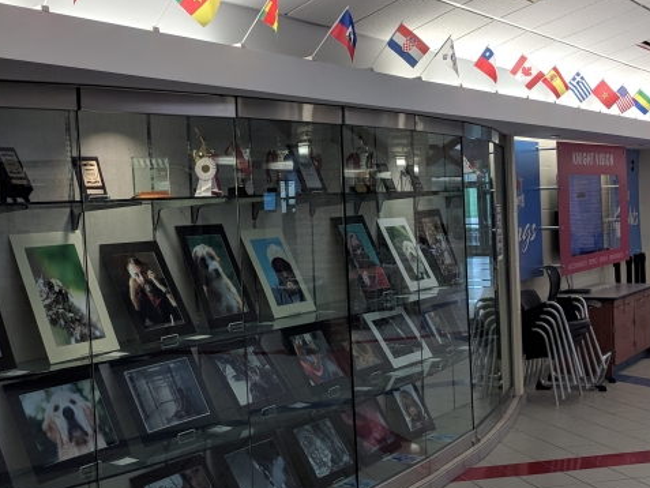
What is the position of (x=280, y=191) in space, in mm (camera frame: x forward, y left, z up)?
(4833, 239, 275)

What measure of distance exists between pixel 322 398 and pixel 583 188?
5765 millimetres

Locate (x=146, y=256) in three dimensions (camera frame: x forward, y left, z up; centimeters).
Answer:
(422, 83, -6)

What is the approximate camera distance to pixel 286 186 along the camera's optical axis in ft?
16.0

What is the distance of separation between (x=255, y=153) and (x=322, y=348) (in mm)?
1176

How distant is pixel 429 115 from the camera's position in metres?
6.00

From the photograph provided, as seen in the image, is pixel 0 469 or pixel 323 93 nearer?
pixel 0 469

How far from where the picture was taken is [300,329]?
4.96 metres

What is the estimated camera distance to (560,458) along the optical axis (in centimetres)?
631

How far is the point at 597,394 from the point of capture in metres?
8.48

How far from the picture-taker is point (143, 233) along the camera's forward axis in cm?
421

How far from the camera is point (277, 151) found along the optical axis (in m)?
4.76

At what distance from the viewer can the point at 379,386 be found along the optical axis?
18.2 ft

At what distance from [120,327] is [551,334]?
16.6 ft

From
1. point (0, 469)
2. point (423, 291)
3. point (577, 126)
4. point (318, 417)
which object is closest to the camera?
point (0, 469)

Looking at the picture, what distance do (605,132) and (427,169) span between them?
12.5 feet

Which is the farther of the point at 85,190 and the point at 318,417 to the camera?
the point at 318,417

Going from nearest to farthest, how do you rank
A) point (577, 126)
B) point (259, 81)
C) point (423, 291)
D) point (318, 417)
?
point (259, 81)
point (318, 417)
point (423, 291)
point (577, 126)

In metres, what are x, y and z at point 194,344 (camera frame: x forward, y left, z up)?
(4.34, 0.63, -0.48)

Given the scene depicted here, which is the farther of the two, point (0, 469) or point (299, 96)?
point (299, 96)

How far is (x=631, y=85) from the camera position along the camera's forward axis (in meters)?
10.1

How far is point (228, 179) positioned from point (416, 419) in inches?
88.9

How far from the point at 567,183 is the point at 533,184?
1.85 ft
